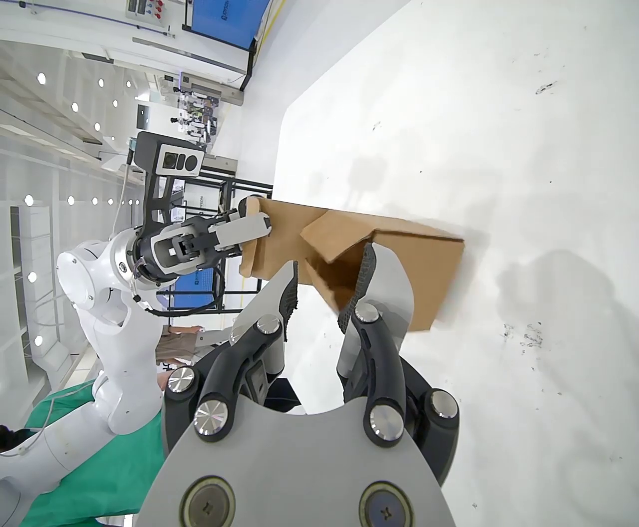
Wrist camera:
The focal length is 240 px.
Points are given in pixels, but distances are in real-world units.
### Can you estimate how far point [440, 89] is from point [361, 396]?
They're about 274 millimetres apart.

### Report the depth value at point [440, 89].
Approximately 218 millimetres.

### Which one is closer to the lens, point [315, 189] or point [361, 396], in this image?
Point [361, 396], I think.

